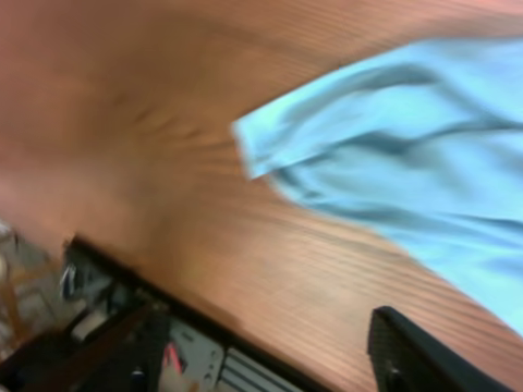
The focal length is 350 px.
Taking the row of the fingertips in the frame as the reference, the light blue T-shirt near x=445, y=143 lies above it.
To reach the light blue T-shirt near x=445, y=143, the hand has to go right.
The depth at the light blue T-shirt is 9.5 in.
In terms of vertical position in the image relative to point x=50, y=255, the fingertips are further down.
